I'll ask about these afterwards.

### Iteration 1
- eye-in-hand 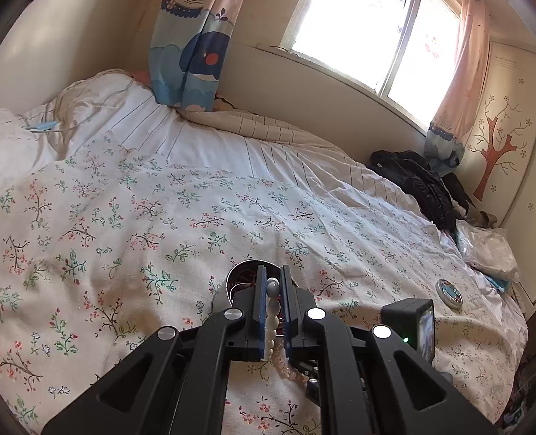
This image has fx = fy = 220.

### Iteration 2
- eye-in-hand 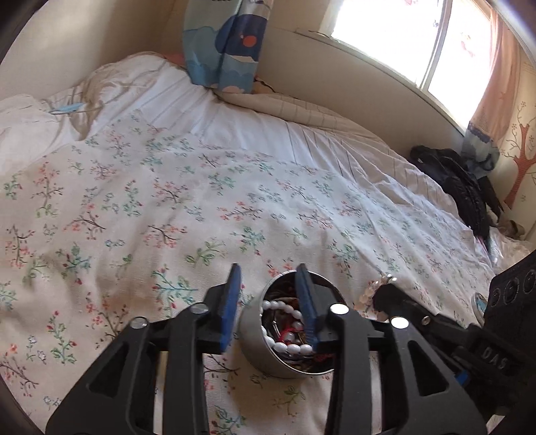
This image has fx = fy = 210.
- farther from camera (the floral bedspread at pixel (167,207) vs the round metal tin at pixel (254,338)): the floral bedspread
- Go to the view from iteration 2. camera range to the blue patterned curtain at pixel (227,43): 56.8 cm
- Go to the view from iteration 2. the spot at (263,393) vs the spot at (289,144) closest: the spot at (263,393)
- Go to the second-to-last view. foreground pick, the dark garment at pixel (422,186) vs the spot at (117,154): the spot at (117,154)
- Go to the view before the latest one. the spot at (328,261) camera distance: 33.1 cm
